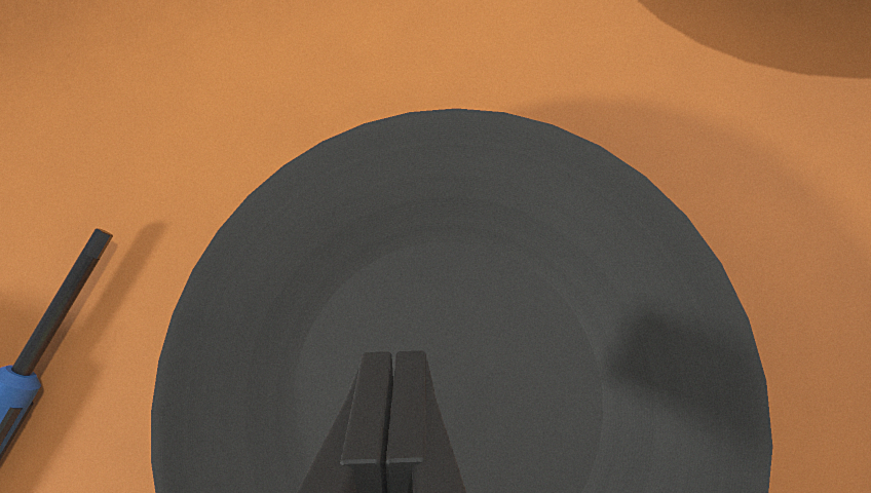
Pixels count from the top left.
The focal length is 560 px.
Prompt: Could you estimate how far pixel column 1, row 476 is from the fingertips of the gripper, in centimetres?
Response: 17.1 centimetres.

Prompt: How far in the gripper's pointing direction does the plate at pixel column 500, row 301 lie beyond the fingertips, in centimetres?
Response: 3.9 centimetres.

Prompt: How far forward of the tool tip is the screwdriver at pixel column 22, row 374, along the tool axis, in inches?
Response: 2.3 inches.

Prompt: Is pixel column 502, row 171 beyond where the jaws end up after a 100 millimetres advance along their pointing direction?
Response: No.

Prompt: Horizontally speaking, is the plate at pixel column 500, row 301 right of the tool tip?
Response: Yes.

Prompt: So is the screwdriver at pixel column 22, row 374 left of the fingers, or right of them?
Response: Left.

